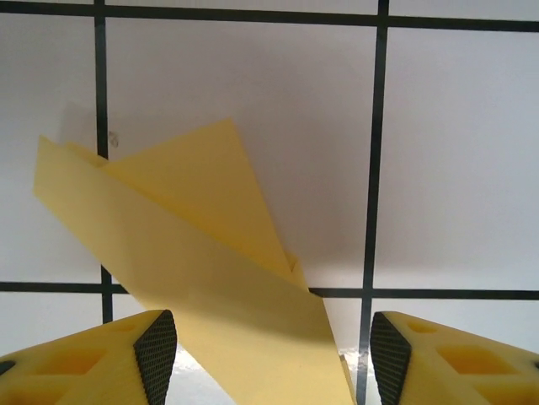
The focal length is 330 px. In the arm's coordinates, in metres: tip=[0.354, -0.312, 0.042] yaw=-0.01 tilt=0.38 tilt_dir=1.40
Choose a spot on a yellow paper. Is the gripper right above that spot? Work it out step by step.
Yellow paper: at (255, 329)
Going straight down, the gripper lands at: (267, 289)
Offset right in the image ≈ -0.005 m
Offset up in the image ≈ -0.015 m
Image right, in the arm's axes = (cos(yaw), sin(yaw)) = (cos(-0.01), sin(-0.01)) = (1.000, -0.010)
Image up, in the arm's axes = (-sin(yaw), cos(yaw)) = (0.010, 1.000)
Move = offset right * image right + offset up * image up = -0.005 * (1.000, -0.010) + (-0.015) * (0.010, 1.000) = (-0.005, -0.015) m
New position = tip + move = (0.354, -0.312) + (-0.005, -0.015) = (0.349, -0.327) m
Length of the move = sqrt((-0.005)^2 + (-0.015)^2) = 0.016 m
Lined up (within 0.02 m)? 0.016 < 0.02, so yes
